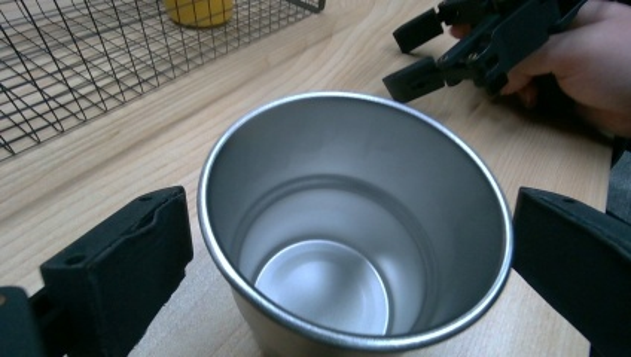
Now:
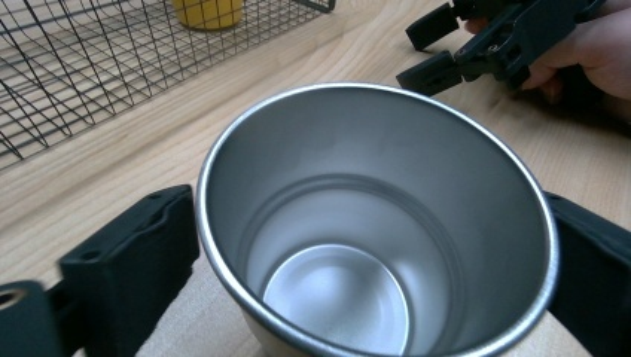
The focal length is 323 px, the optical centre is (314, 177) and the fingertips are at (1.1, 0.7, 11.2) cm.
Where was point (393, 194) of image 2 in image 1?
[376, 194]
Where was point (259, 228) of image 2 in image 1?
[252, 223]
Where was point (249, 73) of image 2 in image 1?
[240, 72]
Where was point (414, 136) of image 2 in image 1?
[395, 141]
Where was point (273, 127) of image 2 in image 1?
[265, 131]
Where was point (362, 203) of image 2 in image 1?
[347, 201]
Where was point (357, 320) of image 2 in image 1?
[342, 310]
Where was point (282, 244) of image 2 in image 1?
[272, 239]
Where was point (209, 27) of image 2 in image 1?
[200, 24]
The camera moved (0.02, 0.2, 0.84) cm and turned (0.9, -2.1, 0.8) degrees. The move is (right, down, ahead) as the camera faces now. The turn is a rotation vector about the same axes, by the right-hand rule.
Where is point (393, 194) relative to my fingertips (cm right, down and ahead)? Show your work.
In image 1: (376, 194)
Lens distortion: small
With the camera's turn undone = (376, 194) rotated by (-0.9, 2.1, -0.8) degrees = (389, 198)
Parallax in x = 389 − 393 = -4 px, too small to triangulate
Estimated depth ≈ 11.7 cm
Right of the camera = (x − centre x) × depth / focal length = (393 − 314) × 11.7 / 323 = 2.9 cm
Down from the camera = (y − centre y) × depth / focal length = (194 − 177) × 11.7 / 323 = 0.6 cm
From the fingertips = (right, down, depth) − fingertips = (2.9, 0.6, 11.7) − (1.1, 0.7, 11.2) = (1.8, -0.1, 0.5) cm
Between the fingers? yes
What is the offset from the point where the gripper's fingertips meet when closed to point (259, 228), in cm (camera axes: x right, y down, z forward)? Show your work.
In image 1: (252, 223)
Lens distortion: small
With the camera's turn undone = (252, 223) rotated by (-0.9, 2.1, -0.8) degrees = (265, 229)
Parallax in x = 265 − 259 = 6 px, too small to triangulate
Estimated depth ≈ 10.1 cm
Right of the camera = (x − centre x) × depth / focal length = (259 − 314) × 10.1 / 323 = -1.7 cm
Down from the camera = (y − centre y) × depth / focal length = (228 − 177) × 10.1 / 323 = 1.6 cm
From the fingertips = (right, down, depth) − fingertips = (-1.7, 1.6, 10.1) − (1.1, 0.7, 11.2) = (-2.8, 0.9, -1.1) cm
Between the fingers? maybe
